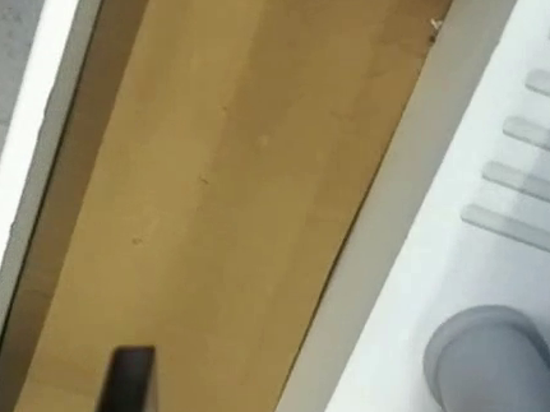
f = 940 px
> How far into the scene is the surface at column 101, row 54, counting from the camera (m)? Leave out the unit.
0.432
> How far into the scene is the surface at column 162, row 347, counting from the camera (m)? Leave out the unit.
0.482
> How far into the scene is the surface at column 64, row 24, counting from the camera (m)? Leave out the unit.
0.357
> How far into the scene is the surface at column 477, row 325, counting from the camera (m)? Leave out the unit.
0.371
> How far into the scene is the surface at column 466, row 198, counting from the camera (m)? Leave out the unit.
0.362
> How far into the scene is the surface at column 424, row 365, counting from the camera (m)? Leave out the unit.
0.380
> What's the depth to the surface at column 342, row 234 (m)? Leave out the unit.
0.473
> Determine the distance from the surface at column 101, row 54 to the surface at column 477, row 325. Report lengths in m. Leave out the unit.
0.207
